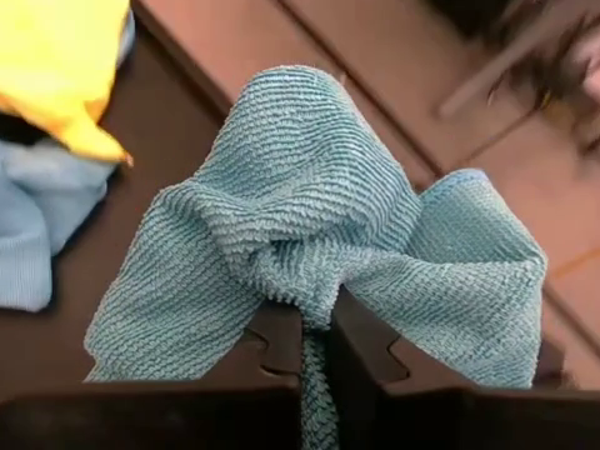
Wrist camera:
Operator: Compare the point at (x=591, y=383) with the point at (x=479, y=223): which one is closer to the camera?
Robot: Out of the point at (x=591, y=383) and the point at (x=479, y=223), closest to the camera is the point at (x=479, y=223).
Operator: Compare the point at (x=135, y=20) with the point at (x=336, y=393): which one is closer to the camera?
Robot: Out of the point at (x=135, y=20) and the point at (x=336, y=393), closest to the camera is the point at (x=336, y=393).
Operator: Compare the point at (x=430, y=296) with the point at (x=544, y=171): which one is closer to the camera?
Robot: Out of the point at (x=430, y=296) and the point at (x=544, y=171), closest to the camera is the point at (x=430, y=296).
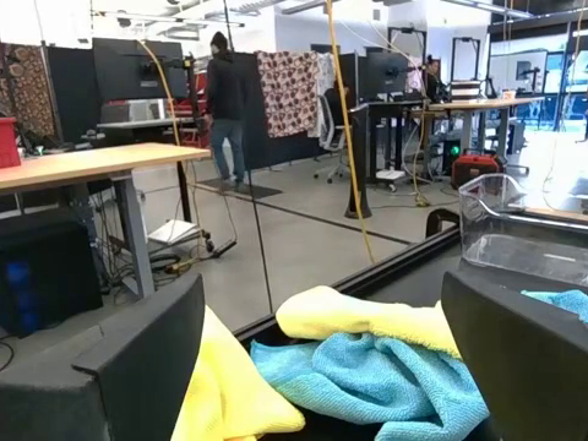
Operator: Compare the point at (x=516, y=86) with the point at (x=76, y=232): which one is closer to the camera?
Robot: Out of the point at (x=516, y=86) and the point at (x=76, y=232), closest to the camera is the point at (x=76, y=232).
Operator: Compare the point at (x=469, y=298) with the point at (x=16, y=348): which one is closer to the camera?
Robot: Out of the point at (x=469, y=298) and the point at (x=16, y=348), closest to the camera is the point at (x=469, y=298).
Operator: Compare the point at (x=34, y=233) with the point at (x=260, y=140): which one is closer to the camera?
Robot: Out of the point at (x=34, y=233) and the point at (x=260, y=140), closest to the camera is the point at (x=34, y=233).
